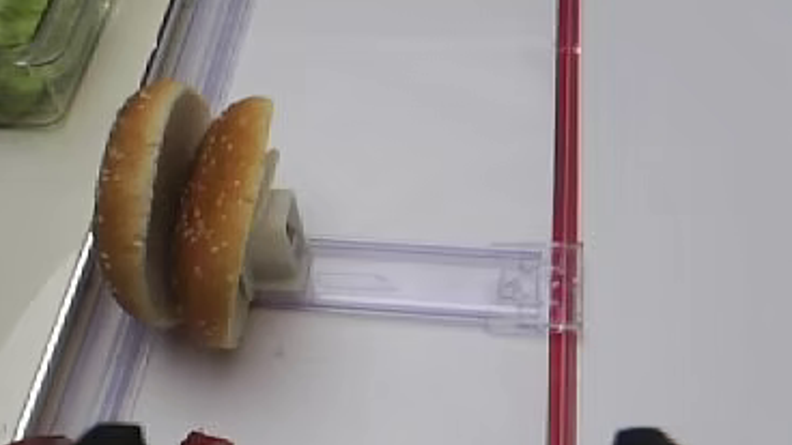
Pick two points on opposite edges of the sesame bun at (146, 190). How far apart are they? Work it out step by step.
Real span ≈ 8.0 cm
Edge pixels: (127, 312), (164, 81)
Apparent span = √((164 − 127)² + (312 − 81)²) = 234 px
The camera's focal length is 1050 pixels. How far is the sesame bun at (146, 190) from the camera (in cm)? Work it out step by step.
Depth = focal length × real span / apparent span = 1050 × 8.0 / 234 = 35.9 cm
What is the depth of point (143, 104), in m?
0.353
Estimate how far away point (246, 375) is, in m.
0.395
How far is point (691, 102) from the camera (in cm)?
46.8
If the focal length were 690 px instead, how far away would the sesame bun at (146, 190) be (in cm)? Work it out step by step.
Depth = focal length × real span / apparent span = 690 × 8.0 / 234 = 23.6 cm
